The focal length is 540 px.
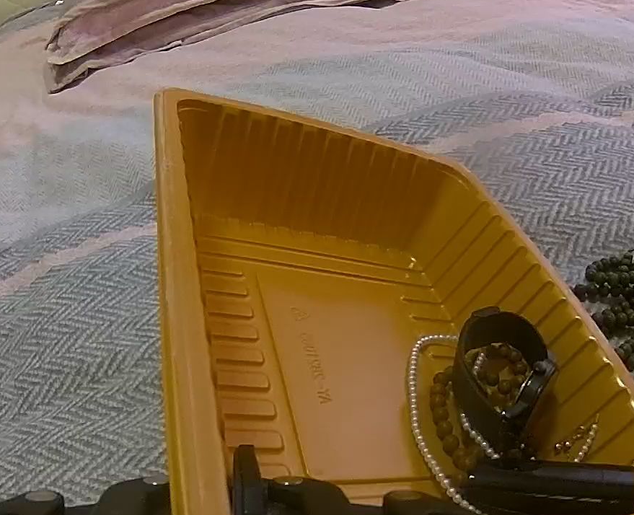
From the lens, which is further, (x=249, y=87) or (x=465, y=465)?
(x=249, y=87)

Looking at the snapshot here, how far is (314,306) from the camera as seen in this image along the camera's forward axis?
0.879 feet

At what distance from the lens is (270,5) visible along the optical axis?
80.3 cm

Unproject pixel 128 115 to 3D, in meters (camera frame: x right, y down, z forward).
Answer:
(-0.212, -0.170, 0.583)

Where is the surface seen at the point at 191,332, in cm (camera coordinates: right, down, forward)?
(-3.3, 2.0, 13.7)

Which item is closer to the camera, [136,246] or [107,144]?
[136,246]

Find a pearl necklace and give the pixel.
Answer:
[415,420]

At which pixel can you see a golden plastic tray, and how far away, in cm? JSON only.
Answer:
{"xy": [165, 271], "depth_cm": 15.6}

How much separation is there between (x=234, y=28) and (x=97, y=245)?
1.736 ft

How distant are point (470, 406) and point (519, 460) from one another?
0.107ft

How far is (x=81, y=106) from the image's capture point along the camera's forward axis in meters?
0.646

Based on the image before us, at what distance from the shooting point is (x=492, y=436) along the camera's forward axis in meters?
0.206

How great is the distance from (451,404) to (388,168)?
155 mm

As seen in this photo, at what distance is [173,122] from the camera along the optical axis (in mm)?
239

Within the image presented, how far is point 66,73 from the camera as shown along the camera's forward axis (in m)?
0.732

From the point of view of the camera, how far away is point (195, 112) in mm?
270

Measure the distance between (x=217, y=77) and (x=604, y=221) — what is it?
18.39 inches

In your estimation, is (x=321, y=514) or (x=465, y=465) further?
(x=465, y=465)

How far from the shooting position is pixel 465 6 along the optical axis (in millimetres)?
744

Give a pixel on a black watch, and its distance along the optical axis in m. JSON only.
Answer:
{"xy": [505, 373], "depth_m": 0.243}
